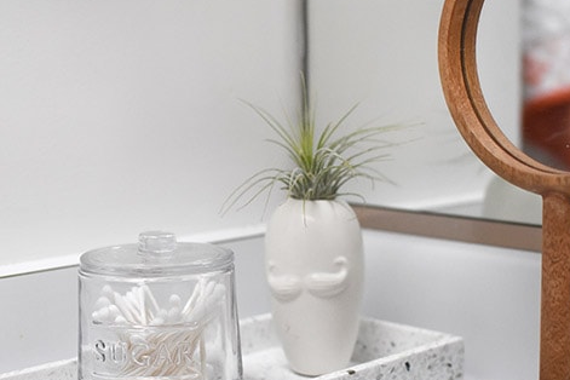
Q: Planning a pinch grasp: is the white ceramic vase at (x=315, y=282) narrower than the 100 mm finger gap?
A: Yes
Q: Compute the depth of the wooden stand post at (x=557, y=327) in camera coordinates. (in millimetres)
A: 919 mm
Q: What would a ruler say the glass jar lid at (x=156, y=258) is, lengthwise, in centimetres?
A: 9.9 cm
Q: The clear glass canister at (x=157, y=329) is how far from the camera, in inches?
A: 38.2 in
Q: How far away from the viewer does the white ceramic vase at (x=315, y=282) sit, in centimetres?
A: 106.1 cm
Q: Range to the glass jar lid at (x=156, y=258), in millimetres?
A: 1003 mm
